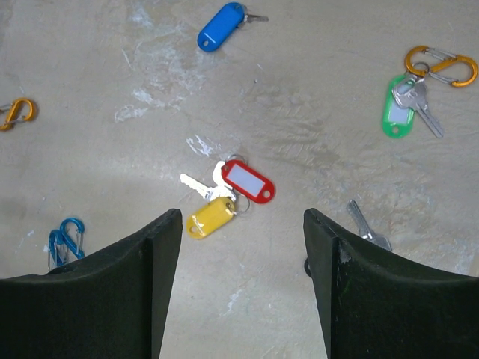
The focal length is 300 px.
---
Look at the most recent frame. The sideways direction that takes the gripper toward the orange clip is left.
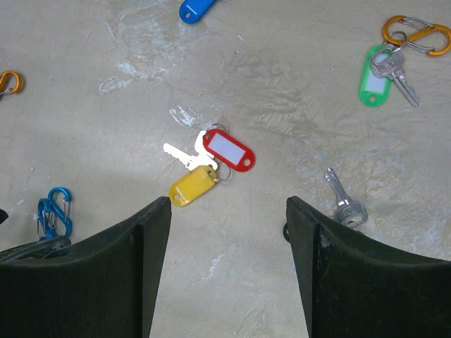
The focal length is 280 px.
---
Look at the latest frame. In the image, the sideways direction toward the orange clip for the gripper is right.
